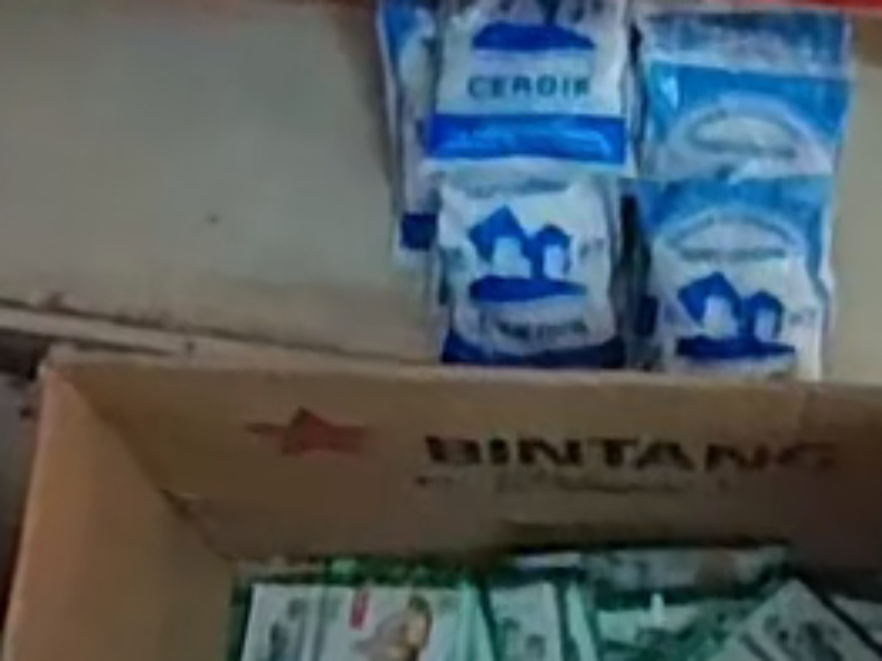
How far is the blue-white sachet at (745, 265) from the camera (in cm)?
73.9
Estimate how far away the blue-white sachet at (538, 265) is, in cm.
74.9
